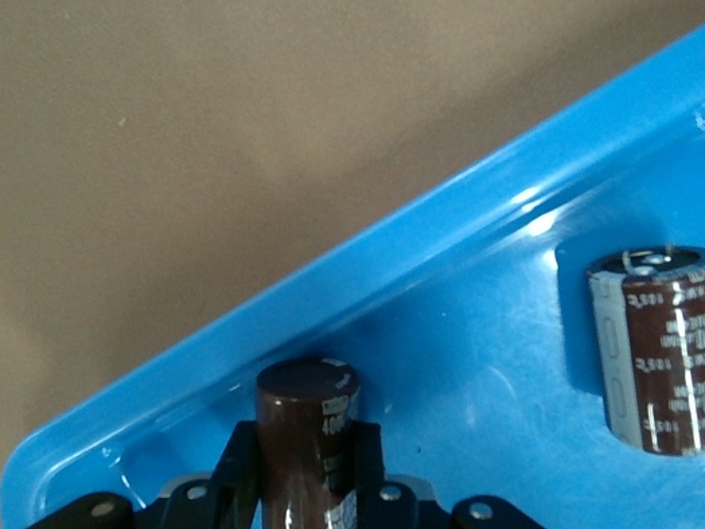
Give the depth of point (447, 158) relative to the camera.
14.6 cm from the camera.
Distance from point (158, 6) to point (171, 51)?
Roughly 1.2 cm.
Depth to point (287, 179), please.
Approximately 15.2 cm.
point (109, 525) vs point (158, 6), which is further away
Point (158, 6) lies farther out.
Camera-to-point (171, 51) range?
The camera is 14.7 cm from point (171, 51).
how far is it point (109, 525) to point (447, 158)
Roughly 12.0 cm in a straight line.
